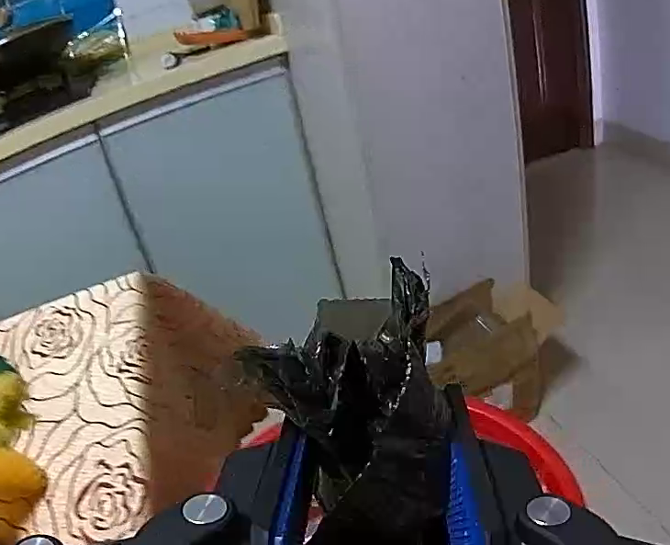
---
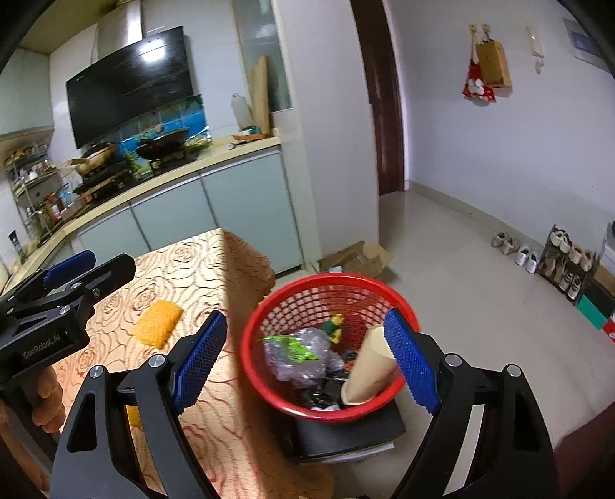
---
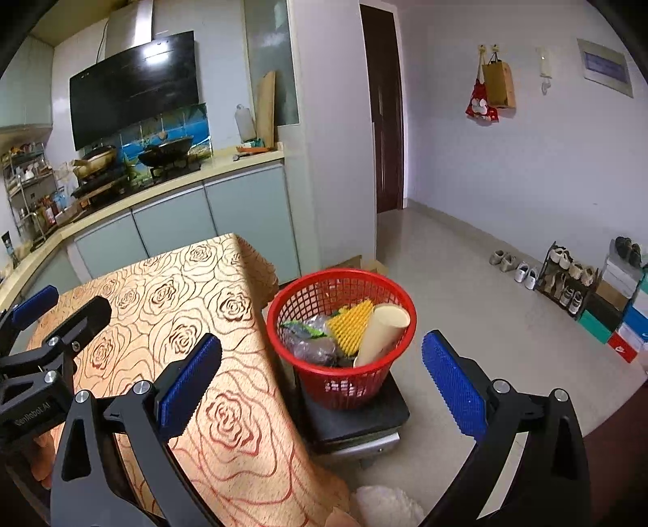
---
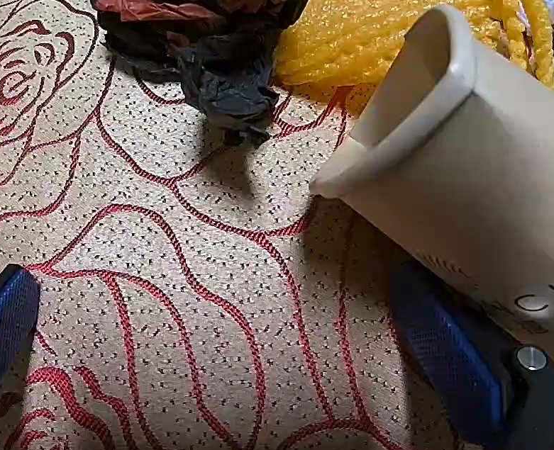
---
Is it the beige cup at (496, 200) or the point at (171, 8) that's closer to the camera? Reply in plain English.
The beige cup at (496, 200) is nearer.
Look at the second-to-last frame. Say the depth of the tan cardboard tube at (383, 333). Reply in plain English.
Looks like 29.6 cm.
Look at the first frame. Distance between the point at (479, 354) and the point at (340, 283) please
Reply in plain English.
~42.9 cm
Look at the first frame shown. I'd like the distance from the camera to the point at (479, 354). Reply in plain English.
I'd estimate 97.8 cm.
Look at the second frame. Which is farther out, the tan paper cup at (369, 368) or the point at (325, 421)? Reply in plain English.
The tan paper cup at (369, 368).
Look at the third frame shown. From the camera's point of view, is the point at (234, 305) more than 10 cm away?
Yes.
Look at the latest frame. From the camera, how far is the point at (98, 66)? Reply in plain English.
Its depth is about 14.7 cm.
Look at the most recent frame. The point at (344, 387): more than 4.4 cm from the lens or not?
Yes.
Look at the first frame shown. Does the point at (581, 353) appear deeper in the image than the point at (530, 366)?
Yes.
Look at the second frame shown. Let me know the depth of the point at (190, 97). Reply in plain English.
Looks like 112.0 cm.
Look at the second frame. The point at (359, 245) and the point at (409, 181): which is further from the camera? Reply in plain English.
It would be the point at (409, 181).
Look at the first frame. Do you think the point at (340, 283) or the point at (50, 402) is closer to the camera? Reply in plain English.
The point at (50, 402).
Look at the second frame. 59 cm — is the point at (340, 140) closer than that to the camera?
No.
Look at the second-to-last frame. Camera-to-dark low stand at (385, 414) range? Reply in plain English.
About 37.0 cm from the camera.
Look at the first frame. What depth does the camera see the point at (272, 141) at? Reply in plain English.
The point at (272, 141) sits about 109.8 cm away.
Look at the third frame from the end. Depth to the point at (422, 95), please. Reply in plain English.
I'd estimate 151.3 cm.
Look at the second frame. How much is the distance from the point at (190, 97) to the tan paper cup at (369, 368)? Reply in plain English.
I'd say 162.1 cm.
